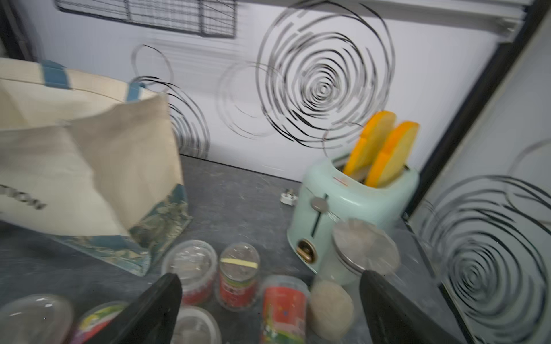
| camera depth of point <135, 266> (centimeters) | 29.1 |
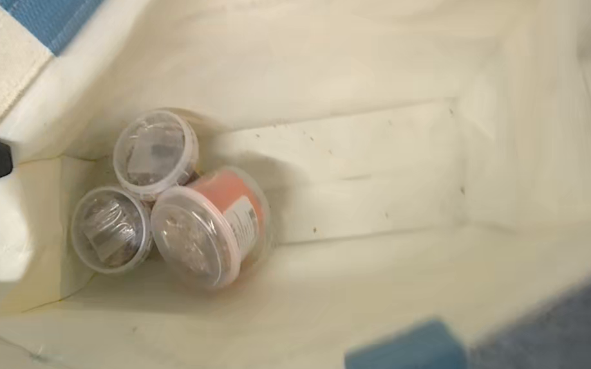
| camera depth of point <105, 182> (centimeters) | 29.4 |
